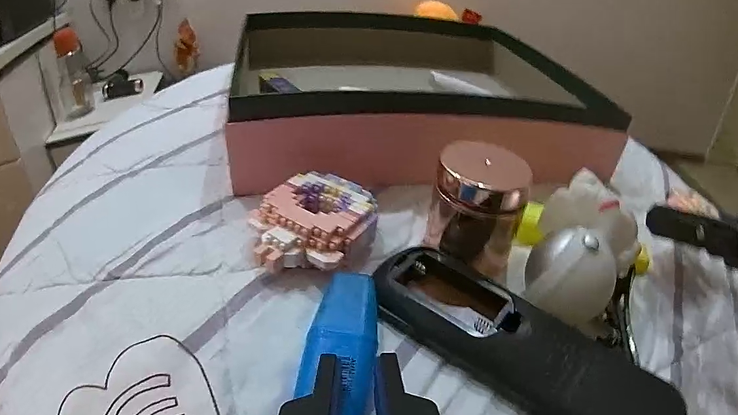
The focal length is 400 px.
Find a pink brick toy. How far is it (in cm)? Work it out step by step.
Location: (313, 220)
Opposite edges: (250, 222), (376, 220)
Size in the image = √((376 − 250)² + (222 − 220)²) = 126 px
True size ≈ 5.8 cm
Distance from the camera = focal length × true size ÷ size in the image = 400 × 5.8 ÷ 126 = 18.4 cm
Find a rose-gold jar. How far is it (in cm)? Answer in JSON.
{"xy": [480, 193], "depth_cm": 16.0}
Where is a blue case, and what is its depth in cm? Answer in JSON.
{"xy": [342, 329], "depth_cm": 13.9}
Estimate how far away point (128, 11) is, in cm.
94.1
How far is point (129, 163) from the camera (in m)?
0.234
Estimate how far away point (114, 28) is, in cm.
96.2
